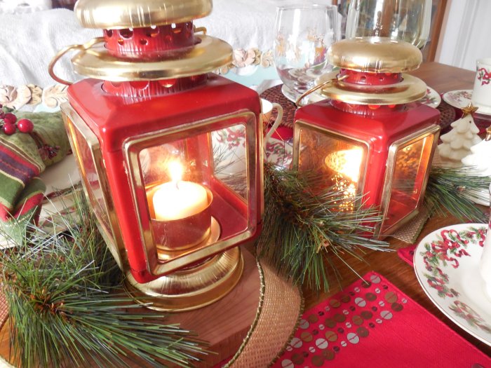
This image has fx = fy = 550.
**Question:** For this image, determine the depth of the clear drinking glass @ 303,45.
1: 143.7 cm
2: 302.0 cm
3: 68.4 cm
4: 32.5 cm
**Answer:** 3

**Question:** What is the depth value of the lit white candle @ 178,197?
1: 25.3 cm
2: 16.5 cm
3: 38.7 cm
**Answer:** 3

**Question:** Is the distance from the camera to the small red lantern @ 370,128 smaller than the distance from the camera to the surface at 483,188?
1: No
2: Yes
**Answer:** 2

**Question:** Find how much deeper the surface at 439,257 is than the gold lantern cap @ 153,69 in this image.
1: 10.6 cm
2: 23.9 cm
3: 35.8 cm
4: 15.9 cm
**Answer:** 1

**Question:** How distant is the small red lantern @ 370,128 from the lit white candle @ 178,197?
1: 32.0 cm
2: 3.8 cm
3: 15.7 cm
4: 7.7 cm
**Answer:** 3

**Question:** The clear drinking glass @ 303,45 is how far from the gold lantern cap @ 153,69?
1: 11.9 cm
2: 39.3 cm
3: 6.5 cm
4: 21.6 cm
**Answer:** 2

